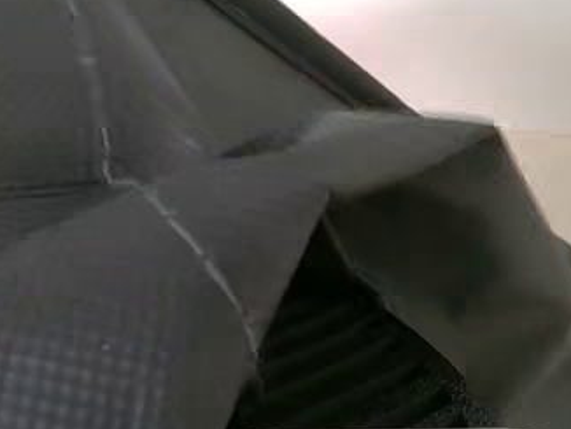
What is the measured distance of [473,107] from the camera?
465 millimetres

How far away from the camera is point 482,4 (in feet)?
1.237

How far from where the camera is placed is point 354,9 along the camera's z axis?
423mm

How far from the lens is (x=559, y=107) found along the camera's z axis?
430 millimetres

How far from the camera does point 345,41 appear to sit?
457 millimetres

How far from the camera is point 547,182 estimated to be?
0.436 metres

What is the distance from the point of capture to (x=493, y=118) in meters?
0.470
